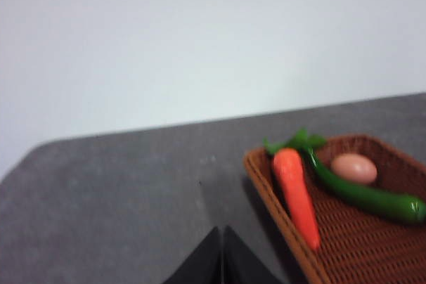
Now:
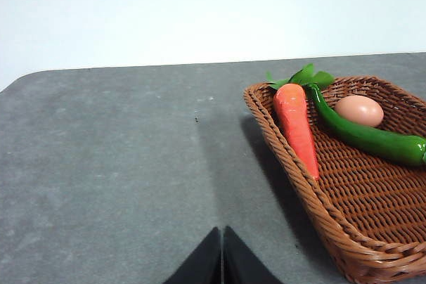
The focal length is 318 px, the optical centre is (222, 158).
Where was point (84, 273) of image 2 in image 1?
out of view
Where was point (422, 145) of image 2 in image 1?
[415, 205]
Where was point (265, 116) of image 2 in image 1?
[264, 184]
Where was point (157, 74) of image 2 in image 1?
[161, 136]
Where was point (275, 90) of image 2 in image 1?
[272, 155]
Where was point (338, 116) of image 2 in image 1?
[334, 176]
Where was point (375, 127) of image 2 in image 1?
[370, 185]
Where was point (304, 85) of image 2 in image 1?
[298, 148]
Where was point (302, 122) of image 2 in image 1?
[300, 188]
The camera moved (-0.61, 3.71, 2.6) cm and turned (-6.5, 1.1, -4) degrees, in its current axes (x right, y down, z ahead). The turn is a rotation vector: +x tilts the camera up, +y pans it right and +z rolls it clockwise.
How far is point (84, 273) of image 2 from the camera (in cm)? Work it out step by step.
Same point in image 1: out of view, so can't triangulate
Estimated depth ≈ 25.6 cm
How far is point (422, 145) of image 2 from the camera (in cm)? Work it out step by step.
Same point in image 1: (415, 205)
Lens distortion: small
With the camera's turn undone = (415, 205) rotated by (6.5, -1.1, 4) degrees = (402, 181)
Disparity in y = 181 - 145 = 36 px
Pixels from centre = 181 - 158 = 23 px
Depth = (focal length * move down - pixels from centre * move ahead) / disparity = (318 * 3.71 - 23 * 2.6) / 36 = (1179.78 - 59.8) / 36 = 1119.98 / 36 = 31.1 cm
